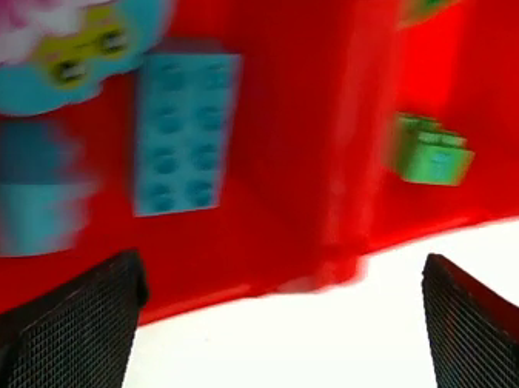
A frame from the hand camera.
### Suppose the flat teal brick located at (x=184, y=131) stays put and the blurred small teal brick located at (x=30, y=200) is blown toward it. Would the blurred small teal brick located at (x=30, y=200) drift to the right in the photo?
Yes.

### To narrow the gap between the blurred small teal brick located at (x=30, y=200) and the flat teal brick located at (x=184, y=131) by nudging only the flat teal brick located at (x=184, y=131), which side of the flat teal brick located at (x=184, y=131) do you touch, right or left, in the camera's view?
Right.

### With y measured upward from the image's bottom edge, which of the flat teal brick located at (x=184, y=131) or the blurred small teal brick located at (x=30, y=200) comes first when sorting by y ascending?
The blurred small teal brick.

